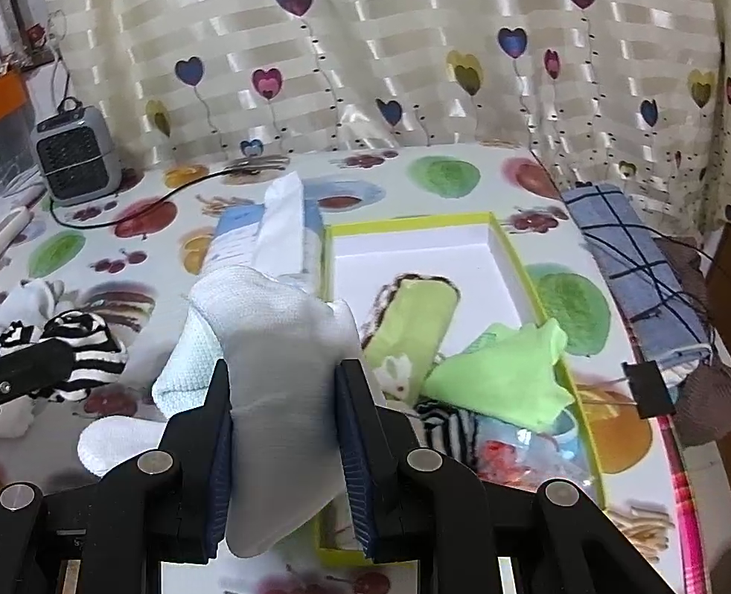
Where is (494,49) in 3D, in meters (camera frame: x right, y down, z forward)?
(0.207, -0.357, 0.592)

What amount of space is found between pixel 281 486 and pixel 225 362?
3.9 cm

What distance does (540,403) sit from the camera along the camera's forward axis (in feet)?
0.769

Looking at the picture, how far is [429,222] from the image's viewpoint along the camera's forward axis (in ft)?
1.321

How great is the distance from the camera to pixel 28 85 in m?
0.645

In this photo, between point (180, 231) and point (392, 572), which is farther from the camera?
point (180, 231)

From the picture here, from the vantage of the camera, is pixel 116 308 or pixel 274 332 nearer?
pixel 274 332

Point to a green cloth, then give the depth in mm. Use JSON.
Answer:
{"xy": [506, 371], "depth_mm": 260}

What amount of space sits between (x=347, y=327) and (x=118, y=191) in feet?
1.928

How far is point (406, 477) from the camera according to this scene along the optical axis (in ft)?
0.259

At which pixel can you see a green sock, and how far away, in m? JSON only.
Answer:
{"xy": [417, 318], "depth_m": 0.302}

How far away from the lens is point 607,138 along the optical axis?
0.708m

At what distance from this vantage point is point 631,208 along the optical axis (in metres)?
0.703

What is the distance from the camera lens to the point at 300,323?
116 millimetres

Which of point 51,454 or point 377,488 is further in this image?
point 51,454

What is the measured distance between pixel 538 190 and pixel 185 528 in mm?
496

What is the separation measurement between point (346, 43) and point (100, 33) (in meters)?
0.385

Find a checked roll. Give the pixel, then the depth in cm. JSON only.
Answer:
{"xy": [636, 259], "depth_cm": 63.4}

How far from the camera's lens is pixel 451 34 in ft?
1.988

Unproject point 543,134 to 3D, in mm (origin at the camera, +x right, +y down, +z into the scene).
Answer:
(301, -256, 682)

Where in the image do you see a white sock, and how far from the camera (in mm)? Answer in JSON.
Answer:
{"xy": [268, 348], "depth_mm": 108}
